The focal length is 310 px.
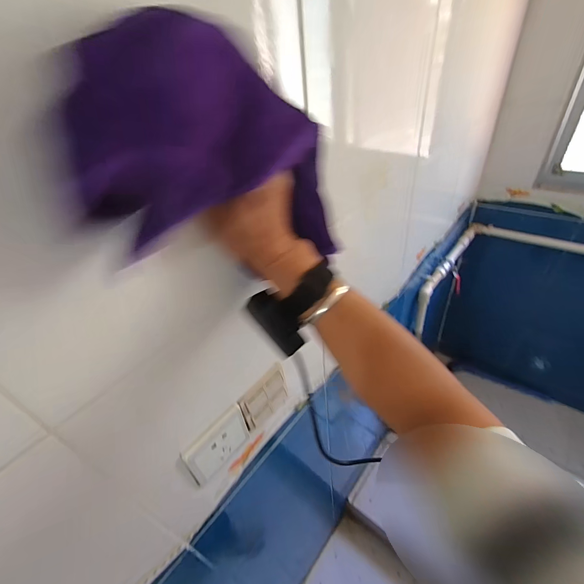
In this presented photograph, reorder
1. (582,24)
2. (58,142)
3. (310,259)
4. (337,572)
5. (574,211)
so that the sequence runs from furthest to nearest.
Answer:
(337,572) → (574,211) → (582,24) → (310,259) → (58,142)

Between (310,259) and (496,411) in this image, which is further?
(496,411)

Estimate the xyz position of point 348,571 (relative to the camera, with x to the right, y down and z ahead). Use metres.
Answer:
(0.206, 1.022, 1.120)

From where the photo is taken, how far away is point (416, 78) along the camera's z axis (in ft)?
3.535

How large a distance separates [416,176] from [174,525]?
2.303 ft

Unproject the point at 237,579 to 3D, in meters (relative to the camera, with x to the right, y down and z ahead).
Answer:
(-0.191, 1.015, 1.082)

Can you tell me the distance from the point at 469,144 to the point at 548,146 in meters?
0.358

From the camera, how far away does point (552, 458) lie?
1.283 m

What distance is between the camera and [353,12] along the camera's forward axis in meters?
1.079

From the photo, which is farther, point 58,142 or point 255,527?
point 255,527

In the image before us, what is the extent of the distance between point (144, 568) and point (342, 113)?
1485 mm

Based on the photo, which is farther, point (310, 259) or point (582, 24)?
point (582, 24)

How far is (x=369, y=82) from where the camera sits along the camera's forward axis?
118.9 centimetres

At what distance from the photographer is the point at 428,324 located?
62.75 inches

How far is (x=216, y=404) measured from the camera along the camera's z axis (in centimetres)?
37.5

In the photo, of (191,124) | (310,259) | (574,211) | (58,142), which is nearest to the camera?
(58,142)

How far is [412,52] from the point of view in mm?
1049

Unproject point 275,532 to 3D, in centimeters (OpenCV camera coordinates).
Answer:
(-6.3, 91.5, 116.6)

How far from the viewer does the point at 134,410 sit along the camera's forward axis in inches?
11.81

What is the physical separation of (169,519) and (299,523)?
104.2 centimetres

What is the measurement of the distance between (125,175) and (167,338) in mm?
178

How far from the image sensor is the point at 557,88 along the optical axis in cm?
93.3

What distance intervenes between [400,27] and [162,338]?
1294 mm
